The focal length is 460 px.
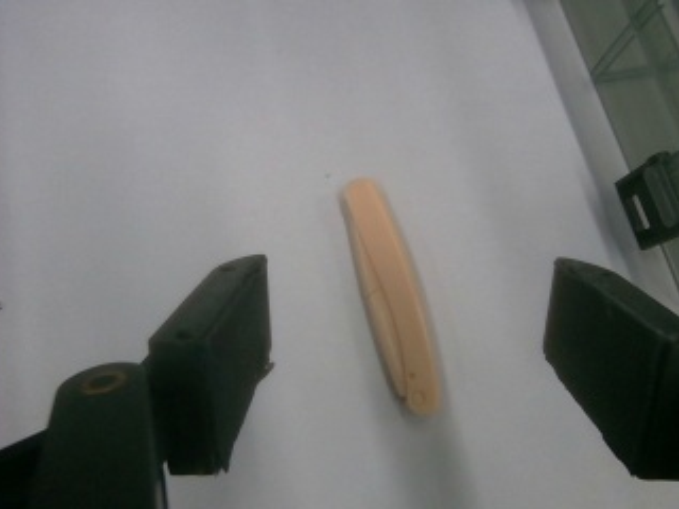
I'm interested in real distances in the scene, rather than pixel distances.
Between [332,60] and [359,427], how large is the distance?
0.449 feet

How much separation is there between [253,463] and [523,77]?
0.569 ft

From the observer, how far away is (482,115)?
0.580 feet

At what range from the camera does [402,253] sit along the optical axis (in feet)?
0.506

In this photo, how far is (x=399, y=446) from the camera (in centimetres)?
14.6

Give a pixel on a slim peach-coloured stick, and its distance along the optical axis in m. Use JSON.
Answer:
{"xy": [391, 291], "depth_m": 0.150}

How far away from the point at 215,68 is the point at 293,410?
0.426 feet

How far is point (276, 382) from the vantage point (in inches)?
5.92

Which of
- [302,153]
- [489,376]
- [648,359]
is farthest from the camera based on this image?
[302,153]

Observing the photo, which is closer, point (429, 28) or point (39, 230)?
point (39, 230)

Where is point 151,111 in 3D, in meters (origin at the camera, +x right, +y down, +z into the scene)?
(-0.069, -0.053, 0.175)

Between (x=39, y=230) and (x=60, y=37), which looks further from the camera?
(x=60, y=37)

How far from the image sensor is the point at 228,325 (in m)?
0.075

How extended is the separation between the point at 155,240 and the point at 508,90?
145 millimetres

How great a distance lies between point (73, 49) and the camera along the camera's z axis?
181 millimetres

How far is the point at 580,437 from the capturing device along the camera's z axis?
0.480ft

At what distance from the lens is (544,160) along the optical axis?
17.2 centimetres

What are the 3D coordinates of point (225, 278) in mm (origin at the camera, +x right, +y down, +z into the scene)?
(-21, 4, 87)
